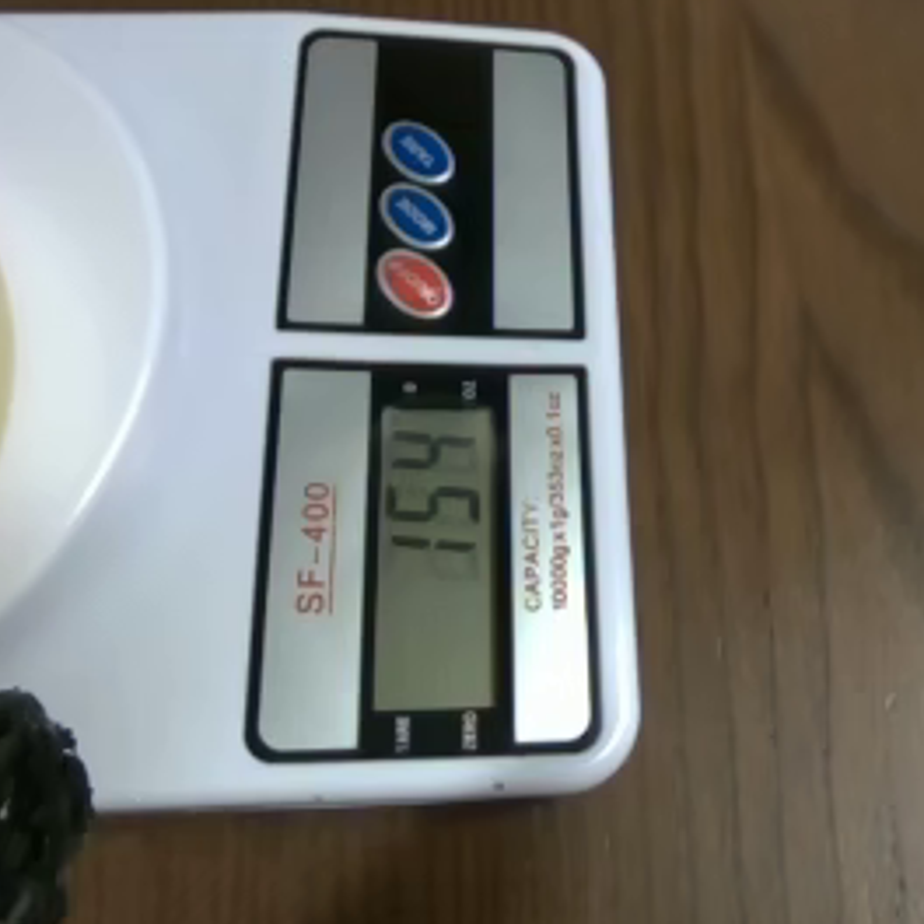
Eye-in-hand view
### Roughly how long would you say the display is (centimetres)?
5.1 centimeters

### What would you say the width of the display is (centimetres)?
1.9 centimeters

